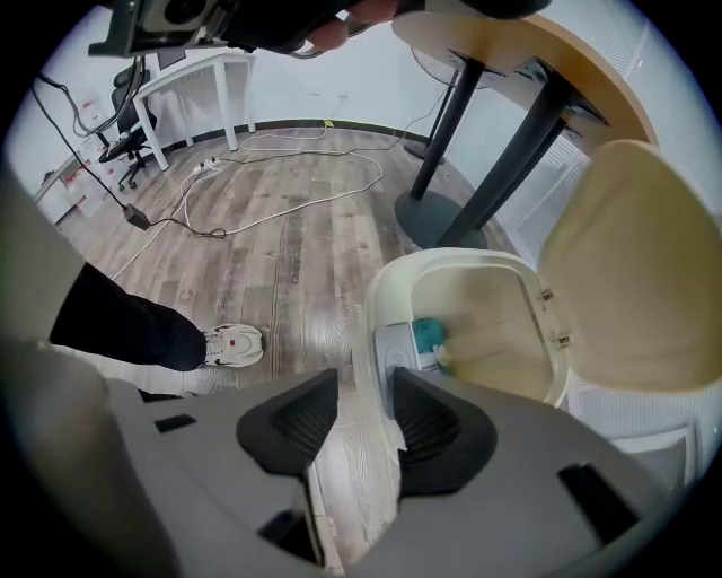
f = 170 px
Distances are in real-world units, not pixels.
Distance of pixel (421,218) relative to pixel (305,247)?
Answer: 57.5 centimeters
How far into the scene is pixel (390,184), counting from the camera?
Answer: 89.9 centimeters
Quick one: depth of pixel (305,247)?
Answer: 59.8 centimeters
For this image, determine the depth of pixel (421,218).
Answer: 79.6 centimeters
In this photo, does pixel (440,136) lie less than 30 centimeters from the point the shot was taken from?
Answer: No
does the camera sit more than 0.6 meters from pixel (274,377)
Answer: No
